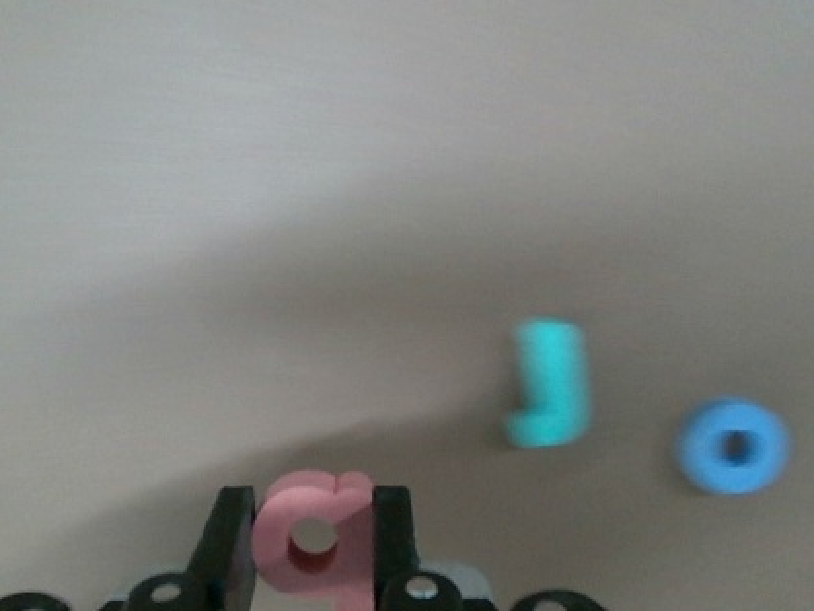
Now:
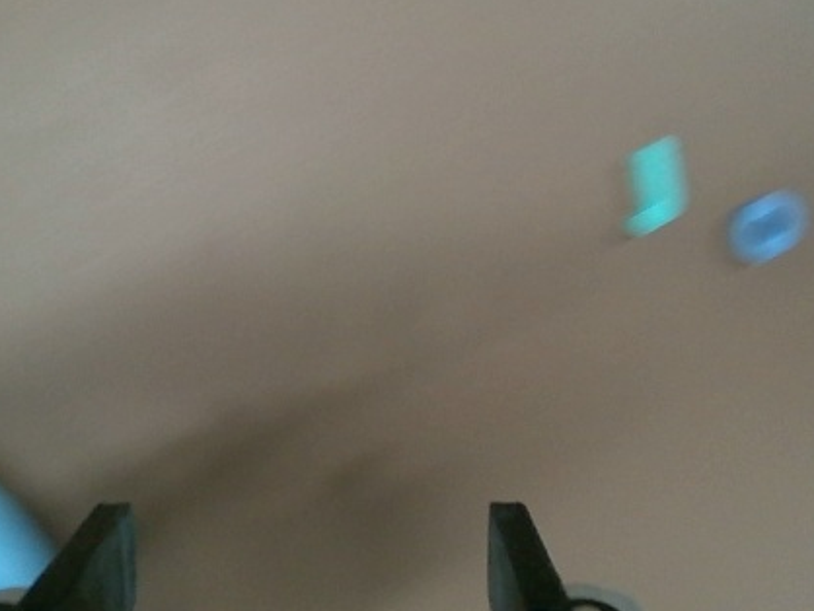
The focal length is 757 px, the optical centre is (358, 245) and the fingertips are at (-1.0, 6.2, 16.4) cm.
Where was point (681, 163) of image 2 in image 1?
[584, 360]
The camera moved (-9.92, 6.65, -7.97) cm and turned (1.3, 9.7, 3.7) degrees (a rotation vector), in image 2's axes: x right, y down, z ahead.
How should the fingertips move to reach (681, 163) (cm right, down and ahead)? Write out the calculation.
In image 1: (584, 360)
Lens distortion: small
Corrected for the turn = (584, 360) rotated by (-1.3, -9.7, -3.7) degrees = (458, 363)
Parallax in x = 458 - 681 = -223 px
Pixels from centre = 458 - 358 = 100 px
Depth = (focal length × move right - pixels from centre × move ahead) / parallax = (757 × (-9.92) - 100 × (-7.97)) / (-223) = (-7509.44 - (-797)) / (-223) = -6712.44 / (-223) = 30.1 cm
Right of the camera = (x - centre x) × depth / focal length = (681 - 358) × 30.1 / 757 = 12.8 cm
Down from the camera = (y - centre y) × depth / focal length = (163 - 245) × 30.1 / 757 = -3.3 cm
From the fingertips = (right, down, depth) - fingertips = (12.8, -3.3, 30.1) - (-1.0, 6.2, 16.4) = (13.8, -9.5, 13.7) cm
Between the fingers? no
